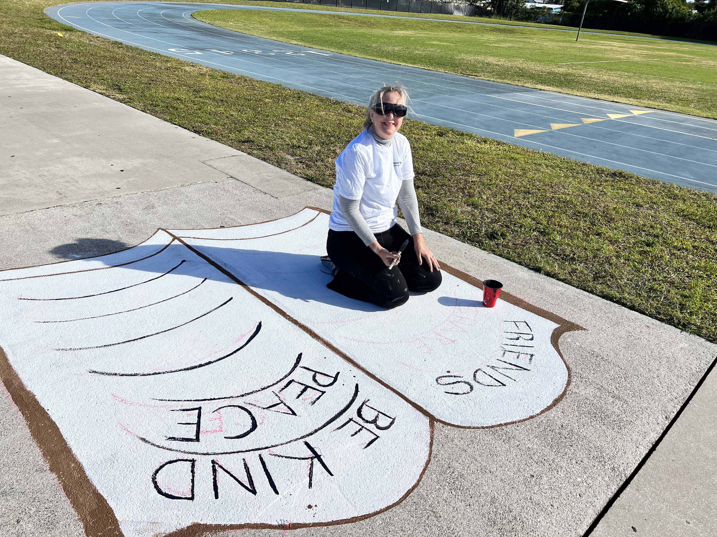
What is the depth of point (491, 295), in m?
3.902
